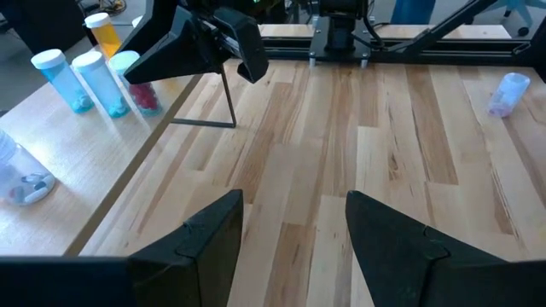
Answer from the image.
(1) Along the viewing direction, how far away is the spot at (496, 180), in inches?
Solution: Maybe 14.2 inches.
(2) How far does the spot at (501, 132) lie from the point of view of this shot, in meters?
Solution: 0.416 meters, roughly.
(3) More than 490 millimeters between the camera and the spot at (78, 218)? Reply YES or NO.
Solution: NO
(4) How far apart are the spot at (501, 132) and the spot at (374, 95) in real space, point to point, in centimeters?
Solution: Estimated: 20.1 centimeters.
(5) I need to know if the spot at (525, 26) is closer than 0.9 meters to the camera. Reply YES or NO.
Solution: NO
